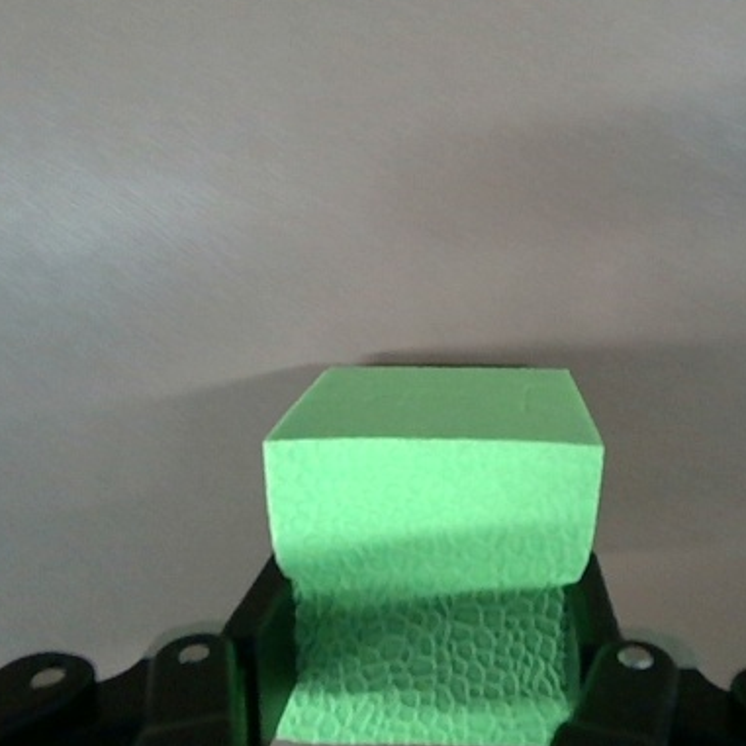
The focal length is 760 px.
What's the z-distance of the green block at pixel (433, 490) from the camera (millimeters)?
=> around 134 mm
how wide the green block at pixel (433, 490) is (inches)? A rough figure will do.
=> around 2 in
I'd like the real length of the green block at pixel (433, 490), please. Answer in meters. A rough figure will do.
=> around 0.08 m
